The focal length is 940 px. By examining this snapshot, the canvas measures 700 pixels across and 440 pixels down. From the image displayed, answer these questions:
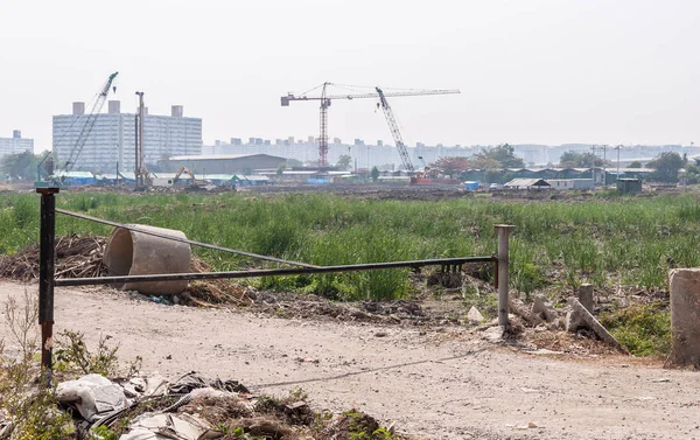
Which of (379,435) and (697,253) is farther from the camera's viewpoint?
(697,253)

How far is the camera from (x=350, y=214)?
35219 millimetres

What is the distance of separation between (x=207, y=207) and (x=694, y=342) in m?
37.8

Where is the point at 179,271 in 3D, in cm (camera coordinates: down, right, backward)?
(70, -234, -1282)

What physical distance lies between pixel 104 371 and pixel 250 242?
13226mm

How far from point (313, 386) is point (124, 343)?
229cm

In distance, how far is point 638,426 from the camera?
6176 mm

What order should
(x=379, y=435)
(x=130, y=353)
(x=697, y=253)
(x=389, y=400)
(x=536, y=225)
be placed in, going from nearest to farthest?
(x=379, y=435), (x=389, y=400), (x=130, y=353), (x=697, y=253), (x=536, y=225)

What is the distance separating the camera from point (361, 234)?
73.7 feet

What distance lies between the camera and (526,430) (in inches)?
241

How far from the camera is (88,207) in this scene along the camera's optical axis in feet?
149

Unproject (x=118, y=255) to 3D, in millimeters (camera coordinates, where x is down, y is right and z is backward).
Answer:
(528, -3495, -14156)

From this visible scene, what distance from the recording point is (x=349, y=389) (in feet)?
24.1

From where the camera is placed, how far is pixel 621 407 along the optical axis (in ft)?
22.1

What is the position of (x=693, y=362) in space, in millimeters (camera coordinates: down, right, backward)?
(1292, 3119, -8516)

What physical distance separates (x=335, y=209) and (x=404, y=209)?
524cm

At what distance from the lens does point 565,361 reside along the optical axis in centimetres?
875

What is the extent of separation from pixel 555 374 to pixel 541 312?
3.01m

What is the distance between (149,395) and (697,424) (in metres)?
3.65

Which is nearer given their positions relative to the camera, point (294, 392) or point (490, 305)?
point (294, 392)

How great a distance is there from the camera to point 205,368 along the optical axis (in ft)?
26.0

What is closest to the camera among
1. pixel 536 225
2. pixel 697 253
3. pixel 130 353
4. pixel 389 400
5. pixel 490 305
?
pixel 389 400

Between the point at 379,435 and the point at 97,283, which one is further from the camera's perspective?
the point at 97,283
